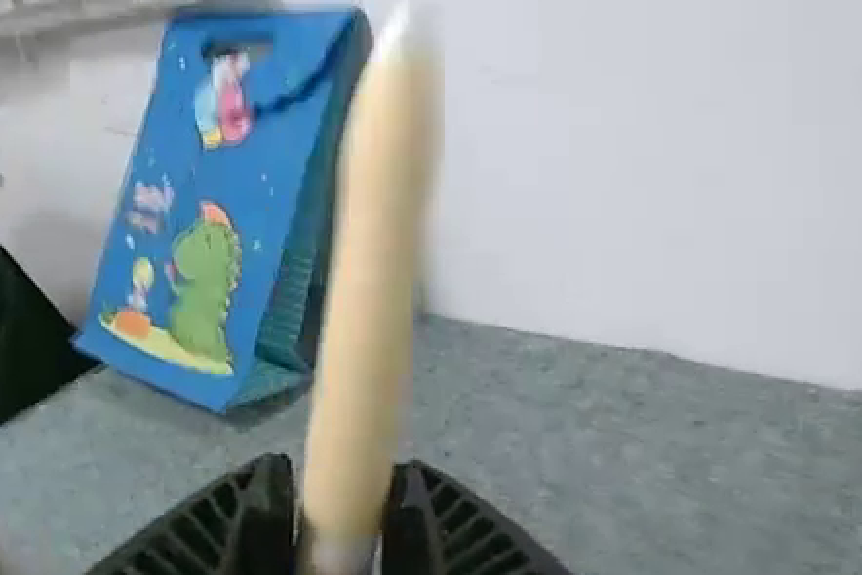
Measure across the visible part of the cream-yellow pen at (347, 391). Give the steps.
Physical size ≈ 1.2 cm
Endpoints: (313, 387), (402, 399)
Apparent size = √((402 − 313)² + (399 − 387)²) = 90 px
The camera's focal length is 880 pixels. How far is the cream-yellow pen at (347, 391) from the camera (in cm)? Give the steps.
Depth = focal length × physical size ÷ apparent size = 880 × 1.2 ÷ 90 = 11.7 cm
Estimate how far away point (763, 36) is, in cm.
39.7
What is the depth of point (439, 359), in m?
0.571
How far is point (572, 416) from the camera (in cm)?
48.3
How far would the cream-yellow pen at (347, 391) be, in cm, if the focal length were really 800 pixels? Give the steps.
Depth = focal length × physical size ÷ apparent size = 800 × 1.2 ÷ 90 = 10.7 cm
